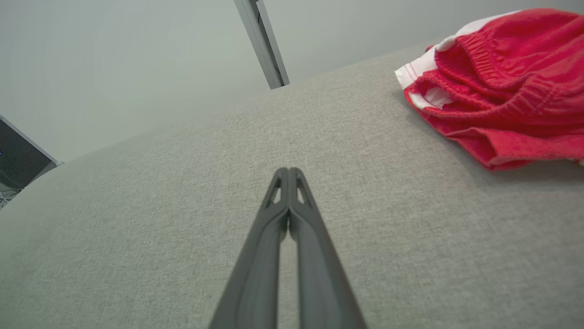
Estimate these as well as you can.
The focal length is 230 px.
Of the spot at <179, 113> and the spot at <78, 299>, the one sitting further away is the spot at <179, 113>.
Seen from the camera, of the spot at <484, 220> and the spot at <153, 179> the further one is the spot at <153, 179>.
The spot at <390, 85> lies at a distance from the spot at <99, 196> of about 0.40 metres.
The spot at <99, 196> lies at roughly 0.29 metres from the camera.
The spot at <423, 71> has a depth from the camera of 0.21 metres.
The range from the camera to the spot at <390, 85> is 0.27 metres.
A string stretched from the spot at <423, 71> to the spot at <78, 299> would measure 0.37 metres.
